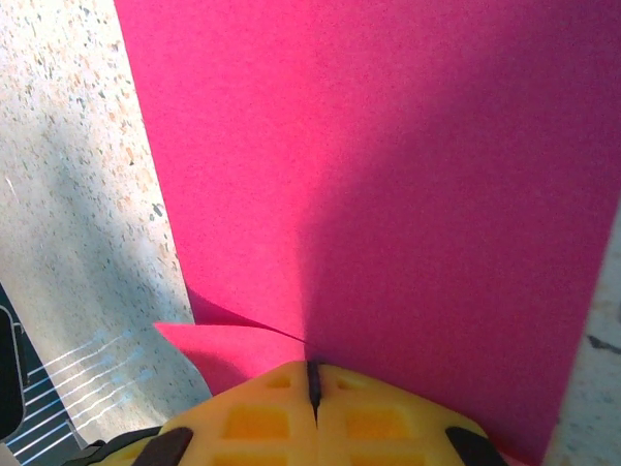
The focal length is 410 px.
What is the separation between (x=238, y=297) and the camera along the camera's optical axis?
4.10 inches

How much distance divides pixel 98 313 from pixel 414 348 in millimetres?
198

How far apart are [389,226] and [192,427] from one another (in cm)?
4.5

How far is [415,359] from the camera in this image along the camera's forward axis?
0.232ft

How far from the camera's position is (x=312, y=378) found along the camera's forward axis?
0.261 feet

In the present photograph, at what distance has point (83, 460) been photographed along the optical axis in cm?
13.0

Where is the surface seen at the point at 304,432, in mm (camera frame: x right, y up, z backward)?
(-1, -31, -62)

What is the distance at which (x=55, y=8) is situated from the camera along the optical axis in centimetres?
11.6

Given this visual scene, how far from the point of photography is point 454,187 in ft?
0.179

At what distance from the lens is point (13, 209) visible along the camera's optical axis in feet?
0.884

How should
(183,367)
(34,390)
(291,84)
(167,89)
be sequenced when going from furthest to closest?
(34,390) > (183,367) > (167,89) > (291,84)

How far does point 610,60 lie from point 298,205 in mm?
51

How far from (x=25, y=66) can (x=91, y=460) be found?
0.143 m

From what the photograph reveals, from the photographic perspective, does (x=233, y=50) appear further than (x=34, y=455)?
No

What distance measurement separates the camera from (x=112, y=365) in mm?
242

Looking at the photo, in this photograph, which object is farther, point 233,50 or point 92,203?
point 92,203

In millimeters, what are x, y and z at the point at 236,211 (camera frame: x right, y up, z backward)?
(-17, 5, -91)

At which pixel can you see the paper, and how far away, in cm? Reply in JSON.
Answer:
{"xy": [395, 167], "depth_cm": 6.0}
